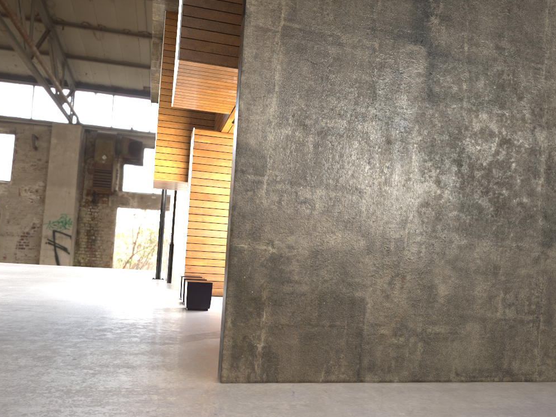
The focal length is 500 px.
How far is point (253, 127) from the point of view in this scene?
10.5 feet

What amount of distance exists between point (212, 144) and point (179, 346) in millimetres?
5730

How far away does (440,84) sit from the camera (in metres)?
3.54

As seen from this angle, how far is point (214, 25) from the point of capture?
6.18 meters

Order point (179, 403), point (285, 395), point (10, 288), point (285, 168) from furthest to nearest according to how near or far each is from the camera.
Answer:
point (10, 288) → point (285, 168) → point (285, 395) → point (179, 403)

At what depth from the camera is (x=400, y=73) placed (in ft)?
11.4

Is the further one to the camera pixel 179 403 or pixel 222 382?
pixel 222 382

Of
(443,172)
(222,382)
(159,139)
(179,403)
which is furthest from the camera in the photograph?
(159,139)

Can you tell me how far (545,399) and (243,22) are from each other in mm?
3072

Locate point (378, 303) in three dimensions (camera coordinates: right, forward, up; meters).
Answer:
(0.67, 3.30, -0.64)

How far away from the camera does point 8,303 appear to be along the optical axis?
20.6ft

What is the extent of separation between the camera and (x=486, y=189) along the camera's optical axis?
3.57 metres

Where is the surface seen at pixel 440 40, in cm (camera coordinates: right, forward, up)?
(115, 357, 119)

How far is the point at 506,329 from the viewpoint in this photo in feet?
11.6

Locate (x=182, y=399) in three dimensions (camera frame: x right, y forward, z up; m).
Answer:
(-0.51, 2.62, -1.02)

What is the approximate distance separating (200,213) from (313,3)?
20.4 feet

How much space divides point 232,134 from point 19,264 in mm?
11525

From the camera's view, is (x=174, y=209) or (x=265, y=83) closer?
(x=265, y=83)

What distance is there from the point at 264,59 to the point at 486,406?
8.22ft

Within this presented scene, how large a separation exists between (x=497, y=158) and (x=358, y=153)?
3.58 ft

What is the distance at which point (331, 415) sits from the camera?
2.50 meters

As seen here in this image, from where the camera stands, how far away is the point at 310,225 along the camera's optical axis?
3.23 m

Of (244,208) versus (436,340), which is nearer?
(244,208)
